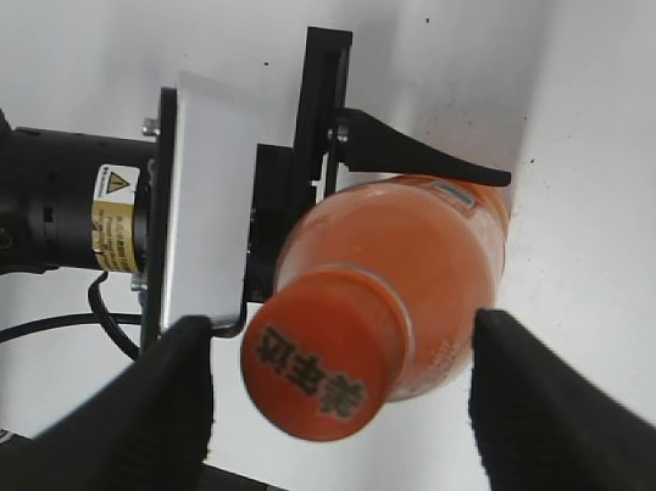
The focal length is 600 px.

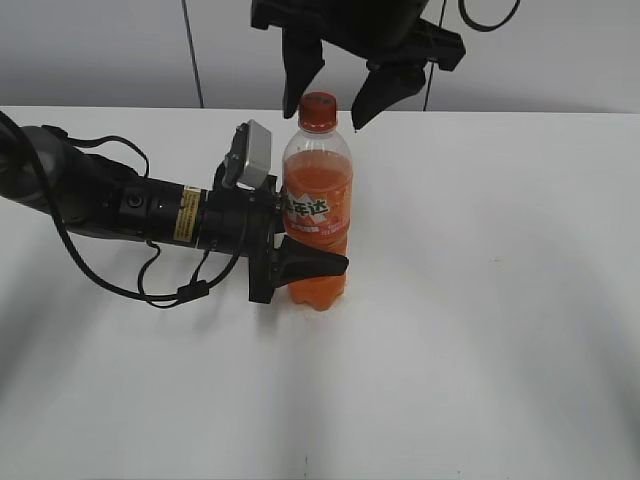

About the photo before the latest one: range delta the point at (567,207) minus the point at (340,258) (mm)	180
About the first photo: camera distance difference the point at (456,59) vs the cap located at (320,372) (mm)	209
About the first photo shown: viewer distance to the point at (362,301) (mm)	111
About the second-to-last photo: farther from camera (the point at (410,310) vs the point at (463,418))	point at (463,418)
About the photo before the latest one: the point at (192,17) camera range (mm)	363
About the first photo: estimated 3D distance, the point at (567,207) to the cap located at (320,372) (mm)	241
